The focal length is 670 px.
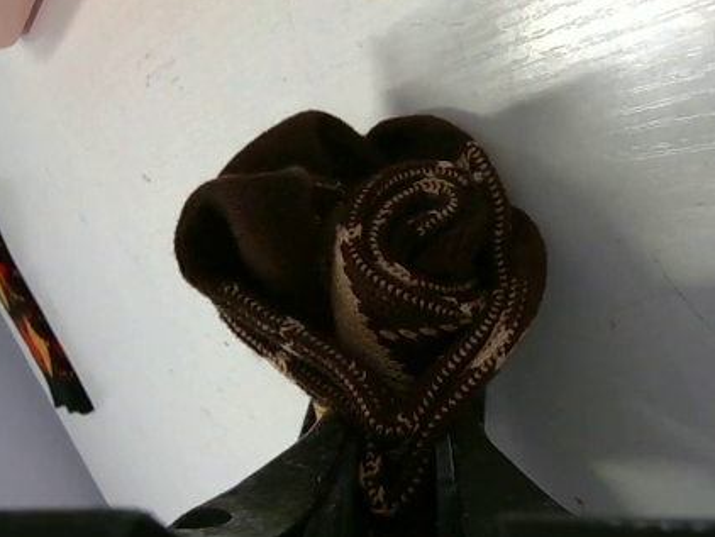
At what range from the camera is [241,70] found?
8.01 inches

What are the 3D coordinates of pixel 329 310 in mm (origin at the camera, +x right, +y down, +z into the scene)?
(-5, 8, 123)

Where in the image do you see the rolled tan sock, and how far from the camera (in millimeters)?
[383, 283], 113 millimeters

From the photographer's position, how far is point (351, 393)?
114 millimetres

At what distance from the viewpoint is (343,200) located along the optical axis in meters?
0.124

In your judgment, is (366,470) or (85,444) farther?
(85,444)

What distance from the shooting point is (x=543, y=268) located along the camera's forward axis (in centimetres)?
12.9

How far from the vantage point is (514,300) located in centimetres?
11.7

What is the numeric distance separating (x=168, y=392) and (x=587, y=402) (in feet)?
0.968

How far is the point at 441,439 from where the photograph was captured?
0.346 ft

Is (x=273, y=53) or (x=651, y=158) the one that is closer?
(x=651, y=158)

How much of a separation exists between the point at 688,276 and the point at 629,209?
0.017m

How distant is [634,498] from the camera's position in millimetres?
149

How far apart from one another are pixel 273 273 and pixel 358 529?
1.85 inches

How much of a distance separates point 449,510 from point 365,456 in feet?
0.107

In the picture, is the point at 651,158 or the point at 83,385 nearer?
the point at 651,158

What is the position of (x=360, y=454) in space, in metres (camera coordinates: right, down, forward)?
(0.000, 0.029, 0.104)

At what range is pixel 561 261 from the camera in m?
0.140
